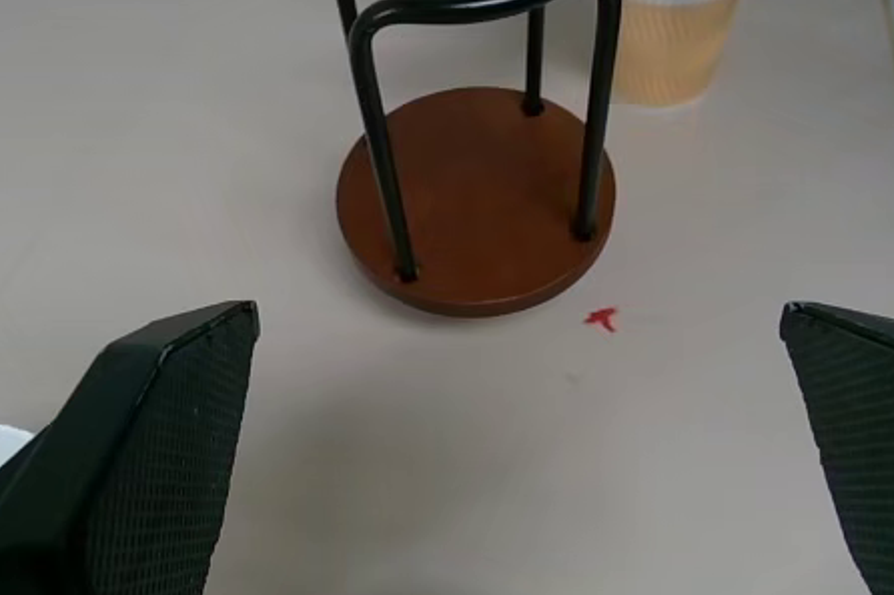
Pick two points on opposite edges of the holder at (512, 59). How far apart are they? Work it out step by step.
Actual size ≈ 7.3 cm
Edge pixels: (351, 70), (615, 53)
Apparent size = √((615 - 351)² + (70 - 53)²) = 265 px
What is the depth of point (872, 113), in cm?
36.4
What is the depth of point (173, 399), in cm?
7.4
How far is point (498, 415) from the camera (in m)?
0.292
